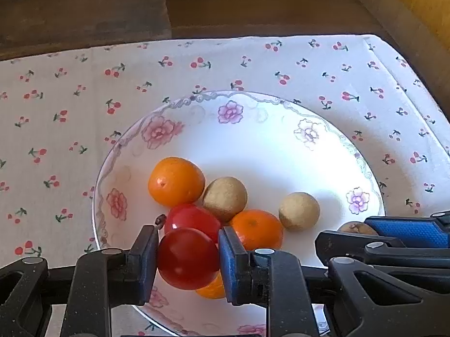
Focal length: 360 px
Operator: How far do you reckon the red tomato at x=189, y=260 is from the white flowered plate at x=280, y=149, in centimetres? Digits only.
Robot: 15.8
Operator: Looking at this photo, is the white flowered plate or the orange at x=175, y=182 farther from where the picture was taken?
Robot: white flowered plate
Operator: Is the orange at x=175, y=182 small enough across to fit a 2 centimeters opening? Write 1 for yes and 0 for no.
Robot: 0
